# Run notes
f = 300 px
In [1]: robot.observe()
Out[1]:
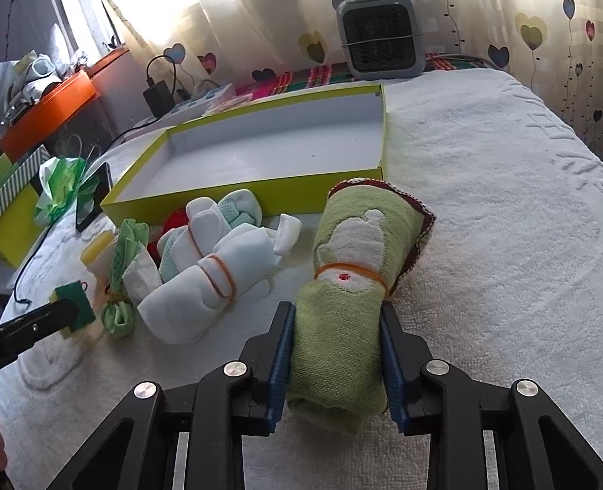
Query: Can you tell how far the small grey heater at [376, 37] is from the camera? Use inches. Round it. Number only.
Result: 13
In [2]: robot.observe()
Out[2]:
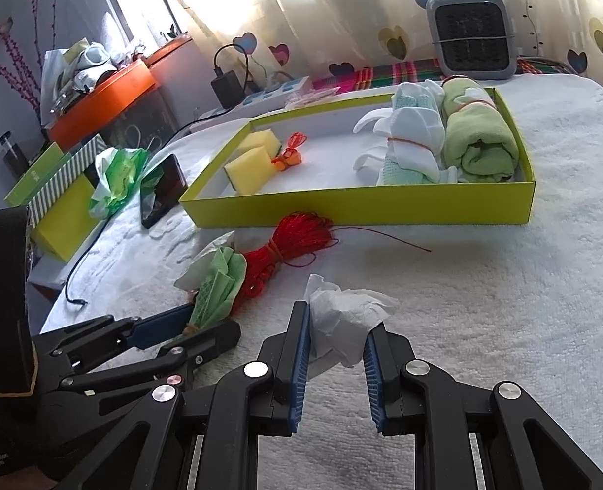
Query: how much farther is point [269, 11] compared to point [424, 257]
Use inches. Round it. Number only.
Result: 11
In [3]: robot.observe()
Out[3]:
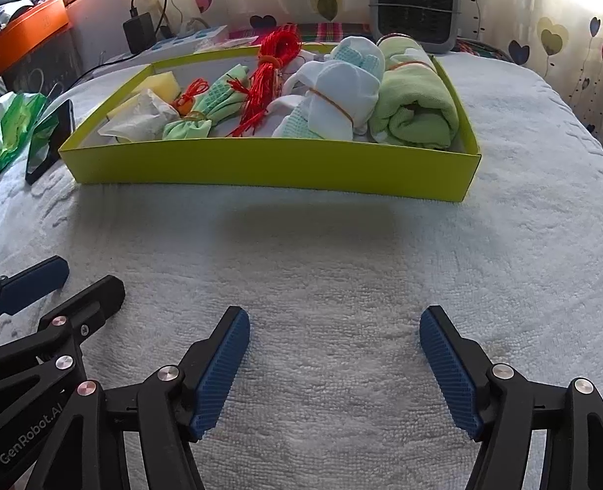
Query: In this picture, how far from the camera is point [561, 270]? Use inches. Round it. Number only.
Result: 5
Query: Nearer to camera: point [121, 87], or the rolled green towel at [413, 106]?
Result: rolled green towel at [413, 106]
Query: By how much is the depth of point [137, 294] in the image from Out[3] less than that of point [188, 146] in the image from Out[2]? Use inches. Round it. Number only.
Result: 13
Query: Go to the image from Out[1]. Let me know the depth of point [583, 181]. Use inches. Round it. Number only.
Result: 6
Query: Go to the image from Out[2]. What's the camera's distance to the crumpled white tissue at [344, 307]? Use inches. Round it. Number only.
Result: 4
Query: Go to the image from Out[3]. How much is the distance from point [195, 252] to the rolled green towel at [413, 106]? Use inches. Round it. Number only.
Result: 6
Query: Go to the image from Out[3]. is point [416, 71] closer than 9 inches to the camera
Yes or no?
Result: Yes
